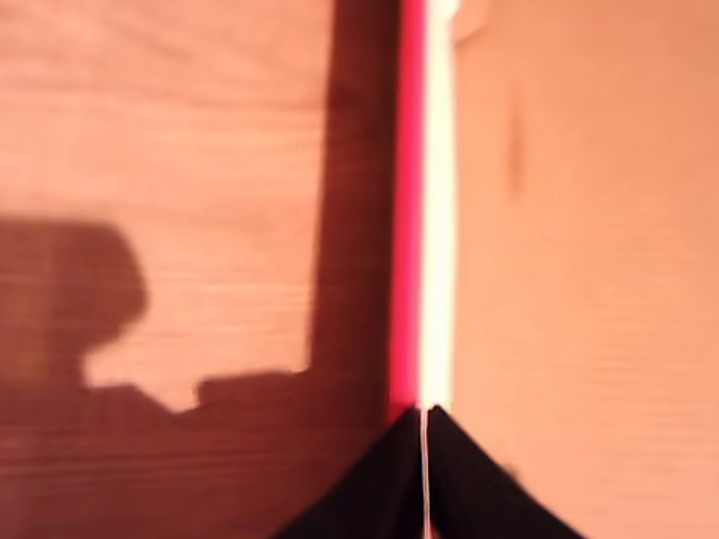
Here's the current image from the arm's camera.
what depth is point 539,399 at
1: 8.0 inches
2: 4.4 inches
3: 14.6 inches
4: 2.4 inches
1: 8.0 inches
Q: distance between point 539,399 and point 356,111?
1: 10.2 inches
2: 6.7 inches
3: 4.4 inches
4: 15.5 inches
3: 4.4 inches
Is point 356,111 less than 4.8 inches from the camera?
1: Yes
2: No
2: No
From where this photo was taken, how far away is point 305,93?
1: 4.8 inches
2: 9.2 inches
2: 9.2 inches
